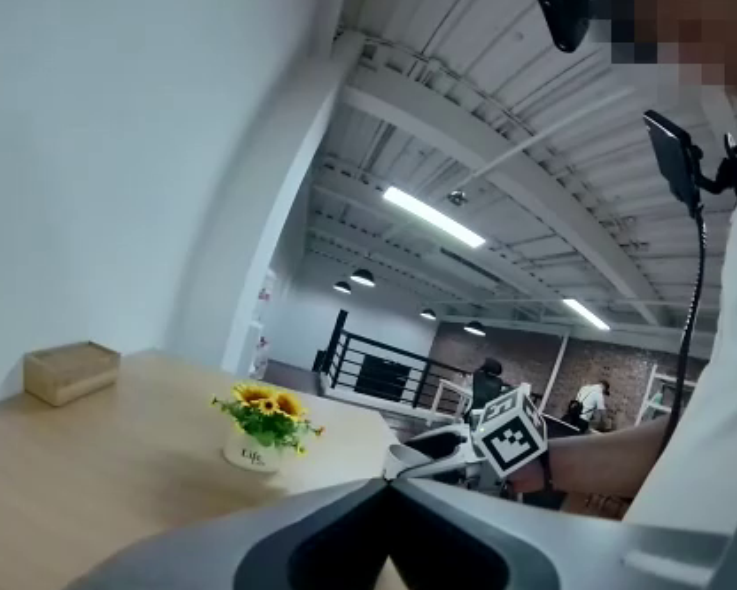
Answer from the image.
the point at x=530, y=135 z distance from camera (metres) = 1.838
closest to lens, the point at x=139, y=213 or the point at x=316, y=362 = point at x=139, y=213
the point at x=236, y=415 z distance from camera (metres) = 0.471
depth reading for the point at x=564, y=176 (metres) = 2.027
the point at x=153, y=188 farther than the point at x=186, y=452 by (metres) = 0.289
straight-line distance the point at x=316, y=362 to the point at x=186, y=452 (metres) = 4.191
